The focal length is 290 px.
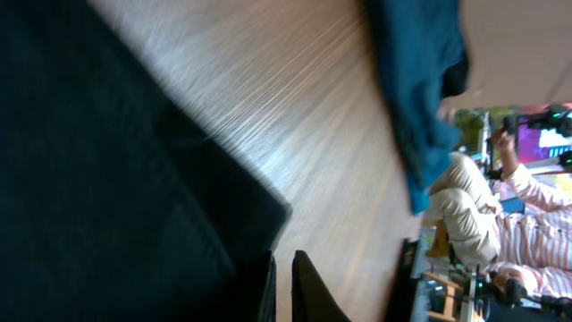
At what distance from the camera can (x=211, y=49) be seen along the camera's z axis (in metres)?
0.12

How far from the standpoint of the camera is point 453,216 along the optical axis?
1.27m

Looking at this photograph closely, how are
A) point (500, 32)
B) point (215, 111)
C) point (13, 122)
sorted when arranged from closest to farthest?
1. point (13, 122)
2. point (215, 111)
3. point (500, 32)

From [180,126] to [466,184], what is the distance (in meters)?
1.53

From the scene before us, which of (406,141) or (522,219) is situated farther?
(522,219)

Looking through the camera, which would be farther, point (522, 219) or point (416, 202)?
point (522, 219)

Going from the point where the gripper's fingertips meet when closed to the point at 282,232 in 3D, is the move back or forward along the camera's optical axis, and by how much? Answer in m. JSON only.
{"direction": "forward", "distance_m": 0.068}

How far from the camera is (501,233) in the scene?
1314 millimetres

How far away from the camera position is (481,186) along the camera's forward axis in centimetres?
135.8

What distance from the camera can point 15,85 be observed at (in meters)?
0.07

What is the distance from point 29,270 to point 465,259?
1599 mm

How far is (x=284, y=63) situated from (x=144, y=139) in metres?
0.09

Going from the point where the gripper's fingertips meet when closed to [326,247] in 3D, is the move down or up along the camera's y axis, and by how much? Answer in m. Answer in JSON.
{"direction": "down", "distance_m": 0.026}

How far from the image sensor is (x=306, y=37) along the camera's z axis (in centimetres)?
17.8

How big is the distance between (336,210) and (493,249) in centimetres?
142.8

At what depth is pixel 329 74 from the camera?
202 millimetres

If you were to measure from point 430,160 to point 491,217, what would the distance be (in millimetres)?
1267

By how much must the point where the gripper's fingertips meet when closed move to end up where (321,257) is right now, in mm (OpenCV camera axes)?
(25, 32, 103)

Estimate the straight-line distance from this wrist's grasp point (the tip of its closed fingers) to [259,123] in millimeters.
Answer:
74

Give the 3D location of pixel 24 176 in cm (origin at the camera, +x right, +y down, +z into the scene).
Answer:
(-6.9, 0.4, 7.6)

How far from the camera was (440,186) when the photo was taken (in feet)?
4.61

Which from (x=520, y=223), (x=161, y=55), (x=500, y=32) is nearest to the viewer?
(x=161, y=55)

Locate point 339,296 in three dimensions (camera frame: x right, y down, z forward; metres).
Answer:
(0.040, 0.103, 0.221)

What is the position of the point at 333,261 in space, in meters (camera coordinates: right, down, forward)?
(0.035, 0.073, 0.213)

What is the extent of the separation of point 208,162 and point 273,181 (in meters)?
0.05

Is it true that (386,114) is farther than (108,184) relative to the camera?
Yes

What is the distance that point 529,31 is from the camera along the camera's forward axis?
462mm
